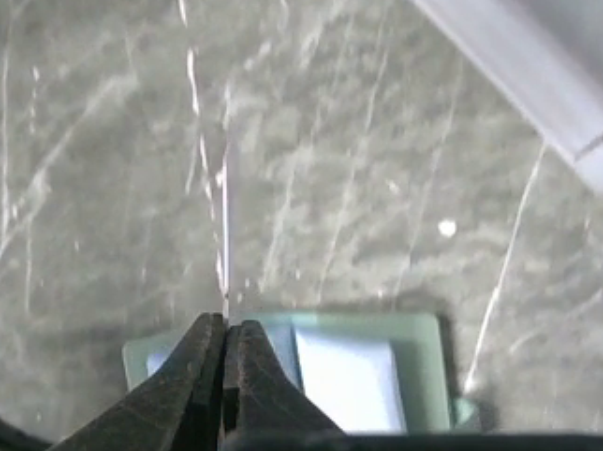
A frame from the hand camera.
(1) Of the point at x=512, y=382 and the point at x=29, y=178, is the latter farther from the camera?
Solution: yes
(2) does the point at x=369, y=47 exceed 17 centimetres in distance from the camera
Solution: yes
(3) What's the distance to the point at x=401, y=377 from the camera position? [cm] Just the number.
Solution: 34.2
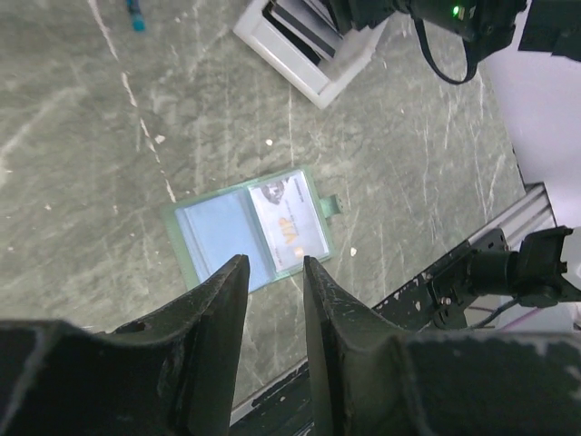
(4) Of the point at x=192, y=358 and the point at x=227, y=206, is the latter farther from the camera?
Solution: yes
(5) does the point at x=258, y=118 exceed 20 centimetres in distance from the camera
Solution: yes
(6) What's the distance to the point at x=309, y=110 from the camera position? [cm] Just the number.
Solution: 40.9
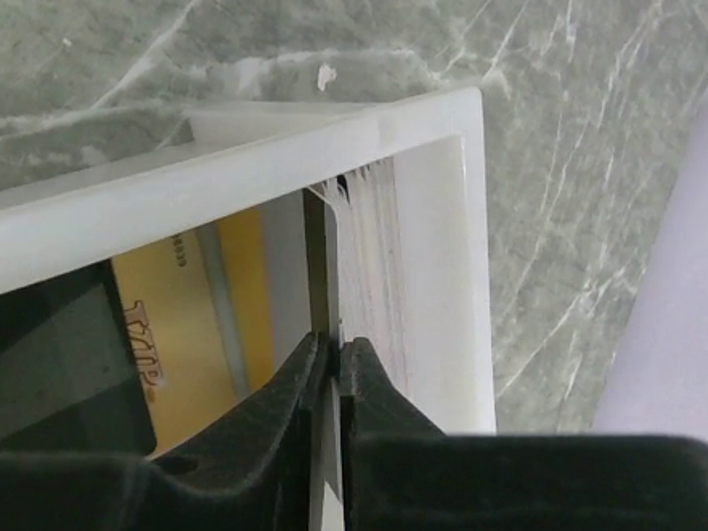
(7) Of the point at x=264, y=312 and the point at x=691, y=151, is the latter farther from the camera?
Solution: yes
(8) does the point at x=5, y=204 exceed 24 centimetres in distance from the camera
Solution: no
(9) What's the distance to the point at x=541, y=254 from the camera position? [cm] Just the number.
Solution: 35.4
